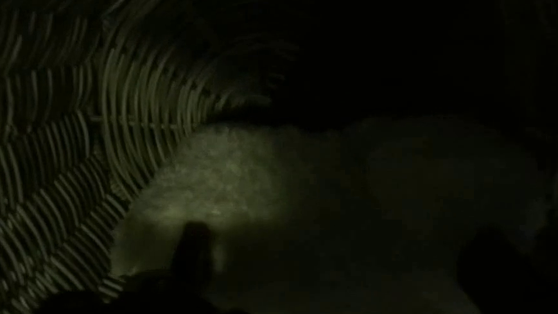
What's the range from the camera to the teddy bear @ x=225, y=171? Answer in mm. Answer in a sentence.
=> Relative to the camera, the teddy bear @ x=225, y=171 sits at a depth of 162 mm.
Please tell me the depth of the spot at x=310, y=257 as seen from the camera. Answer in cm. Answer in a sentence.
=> Relative to the camera, the spot at x=310, y=257 sits at a depth of 15.1 cm.
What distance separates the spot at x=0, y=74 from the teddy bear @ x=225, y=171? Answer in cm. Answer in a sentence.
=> The vector from the spot at x=0, y=74 to the teddy bear @ x=225, y=171 has a length of 10.0 cm.
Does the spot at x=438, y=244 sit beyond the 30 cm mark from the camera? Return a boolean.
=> False
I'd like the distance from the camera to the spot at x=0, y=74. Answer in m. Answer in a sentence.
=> Looking through the camera, the spot at x=0, y=74 is about 0.180 m away.
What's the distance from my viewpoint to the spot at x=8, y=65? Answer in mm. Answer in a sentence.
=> From the lens, the spot at x=8, y=65 is about 182 mm away.
